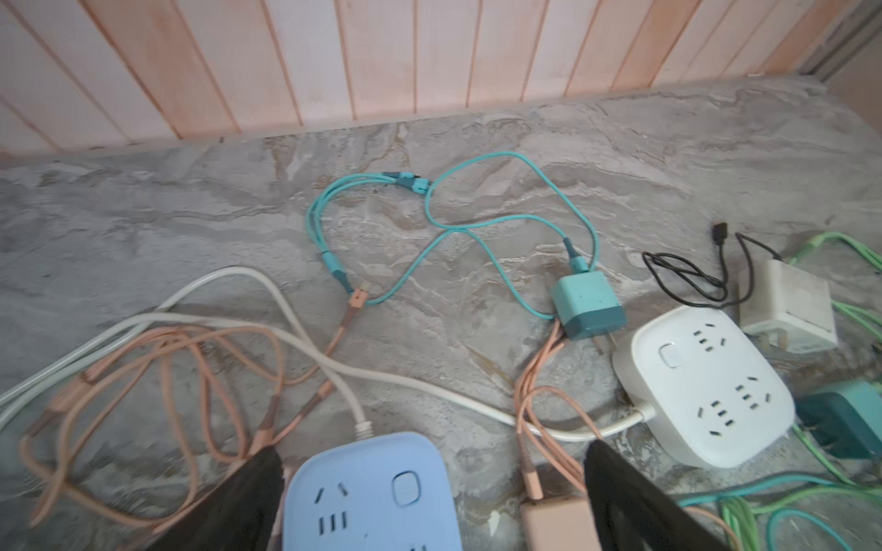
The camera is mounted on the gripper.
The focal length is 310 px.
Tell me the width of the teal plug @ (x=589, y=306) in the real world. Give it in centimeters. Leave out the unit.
4.7

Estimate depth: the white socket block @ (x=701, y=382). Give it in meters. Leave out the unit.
0.223

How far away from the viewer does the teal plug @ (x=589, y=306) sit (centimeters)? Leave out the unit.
23.8

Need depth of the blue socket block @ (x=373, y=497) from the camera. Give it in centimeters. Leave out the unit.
18.3

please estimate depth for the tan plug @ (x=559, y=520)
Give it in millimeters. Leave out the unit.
187

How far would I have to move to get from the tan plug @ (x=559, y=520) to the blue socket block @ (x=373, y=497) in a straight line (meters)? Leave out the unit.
0.113

